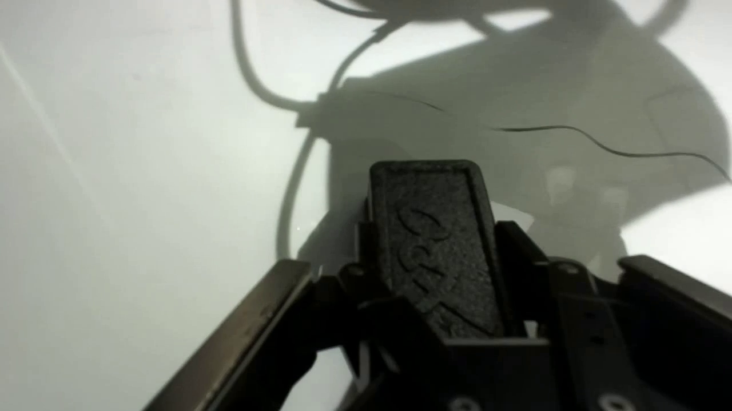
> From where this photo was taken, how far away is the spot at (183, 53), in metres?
about 0.308 m
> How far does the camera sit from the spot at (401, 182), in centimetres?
about 17.3 cm
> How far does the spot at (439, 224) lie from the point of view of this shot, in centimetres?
about 16.2 cm
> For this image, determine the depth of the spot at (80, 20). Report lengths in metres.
about 0.325 m
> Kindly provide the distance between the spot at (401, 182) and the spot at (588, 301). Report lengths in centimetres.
about 8.7 cm
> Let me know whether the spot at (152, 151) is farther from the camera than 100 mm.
yes
